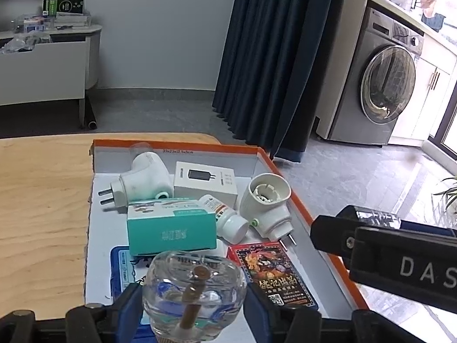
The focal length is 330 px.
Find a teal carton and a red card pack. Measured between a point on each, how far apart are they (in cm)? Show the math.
Teal carton: pixel (159, 226), depth ≈ 24.9 cm
Red card pack: pixel (267, 266), depth ≈ 30.4 cm
Offset across the image ≈ 10.3 cm
Depth offset = 30.4 - 24.9 = 5.5 cm
Distance = √(offset across the image² + depth offset²) = √(10.3² + 5.5²) = 11.7 cm
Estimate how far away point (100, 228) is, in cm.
33.8
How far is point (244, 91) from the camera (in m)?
1.42
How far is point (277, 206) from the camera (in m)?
0.34
